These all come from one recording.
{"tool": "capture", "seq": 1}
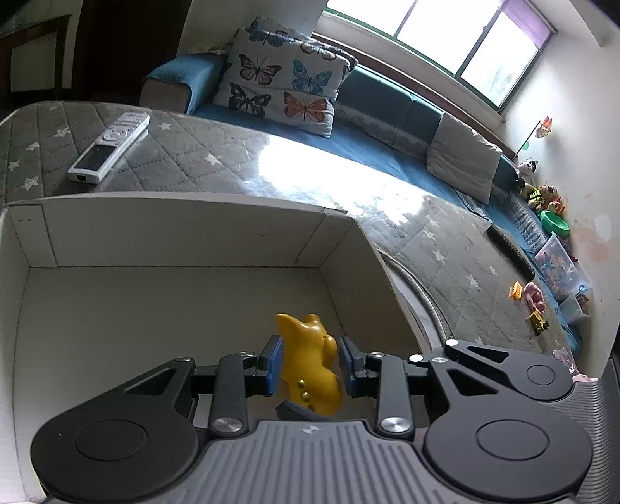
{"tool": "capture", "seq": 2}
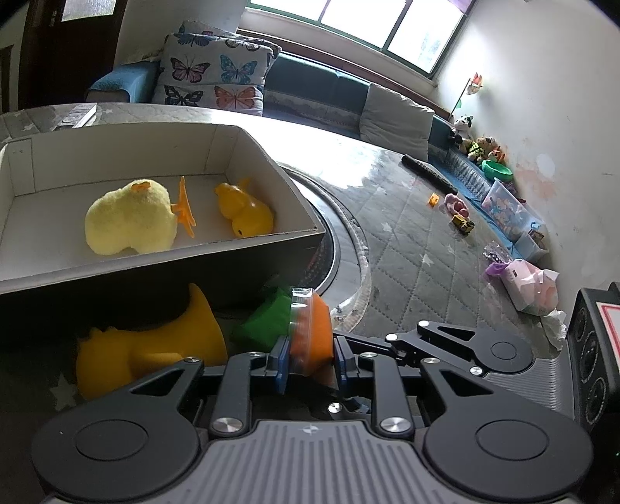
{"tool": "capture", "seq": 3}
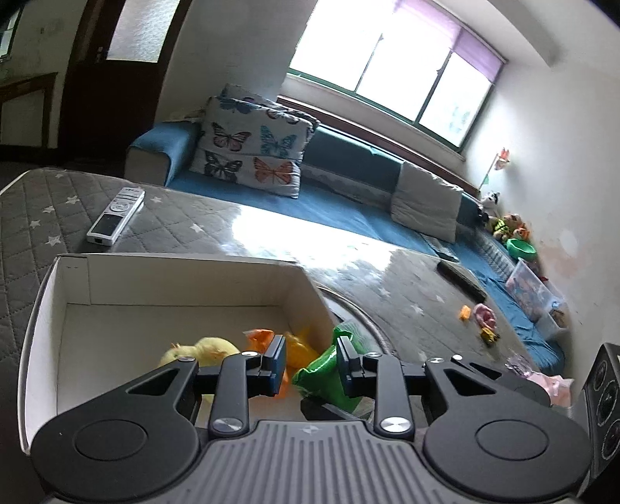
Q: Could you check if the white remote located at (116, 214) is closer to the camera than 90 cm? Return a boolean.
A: True
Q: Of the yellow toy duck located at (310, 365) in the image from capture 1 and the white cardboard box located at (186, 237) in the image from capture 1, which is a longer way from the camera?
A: white cardboard box
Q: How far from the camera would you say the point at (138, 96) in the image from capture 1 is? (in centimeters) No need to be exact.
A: 145
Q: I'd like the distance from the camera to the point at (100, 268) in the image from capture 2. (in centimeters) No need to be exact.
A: 12
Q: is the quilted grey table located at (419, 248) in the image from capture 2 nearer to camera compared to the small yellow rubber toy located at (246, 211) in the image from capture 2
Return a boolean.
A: False
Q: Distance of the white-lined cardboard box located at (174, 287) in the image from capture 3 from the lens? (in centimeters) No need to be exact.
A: 29
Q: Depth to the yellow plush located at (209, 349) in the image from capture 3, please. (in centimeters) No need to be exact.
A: 22
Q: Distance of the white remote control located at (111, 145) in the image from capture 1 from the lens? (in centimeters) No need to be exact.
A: 26
